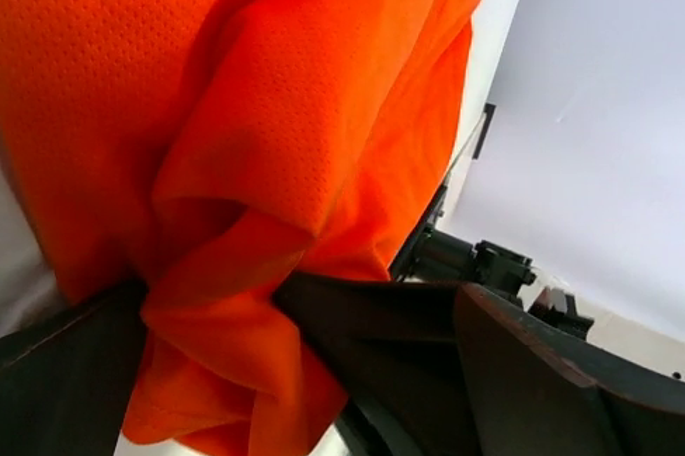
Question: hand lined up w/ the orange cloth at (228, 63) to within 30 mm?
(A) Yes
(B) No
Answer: (B)

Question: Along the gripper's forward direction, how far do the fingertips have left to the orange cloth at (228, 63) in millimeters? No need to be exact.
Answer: 17 mm.

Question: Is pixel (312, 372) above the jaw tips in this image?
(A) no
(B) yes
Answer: (A)

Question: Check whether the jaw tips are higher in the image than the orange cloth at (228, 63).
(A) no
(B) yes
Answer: (A)

